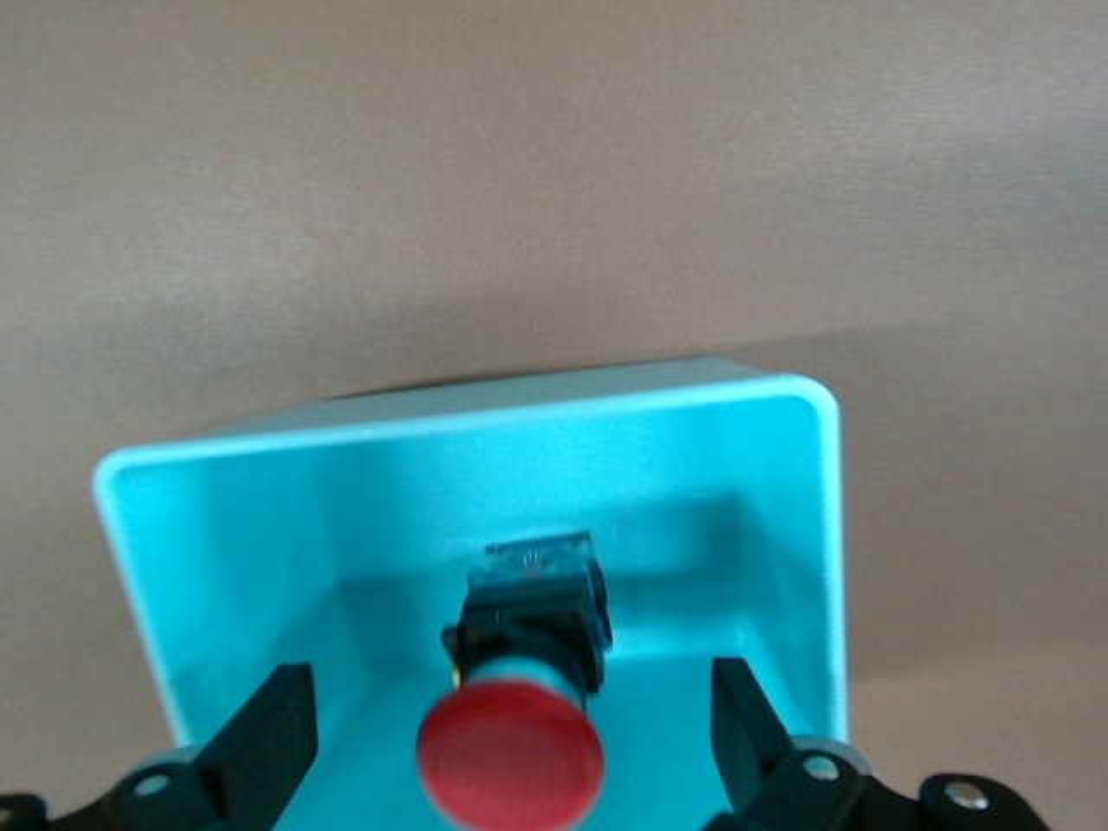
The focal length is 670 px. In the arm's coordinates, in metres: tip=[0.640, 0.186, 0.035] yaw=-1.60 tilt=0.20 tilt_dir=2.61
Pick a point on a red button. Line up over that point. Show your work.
Red button: at (509, 757)
Where the gripper would land: (517, 676)
Error right in the picture ≈ 0.004 m
Error up in the picture ≈ 0.006 m, ignoring height (the point only appears below the landing spot because of the viewpoint)
Picture right, in the arm's axes = (cos(yaw), sin(yaw)) = (cos(-1.60), sin(-1.60)) = (-0.029, -1.000)
Picture up, in the arm's axes = (-sin(yaw), cos(yaw)) = (1.000, -0.029)
Move = error right × picture right + error up × picture up = 0.004 × (-0.029, -1.000) + 0.006 × (1.000, -0.029) = (0.006, -0.004) m
New position = tip + move = (0.640, 0.186) + (0.006, -0.004) = (0.646, 0.182) m
Length of the move = √(0.006² + (-0.004)²) = 0.007 m
Lined up to begin with (within 0.02 m)? 0.007 < 0.02, so yes
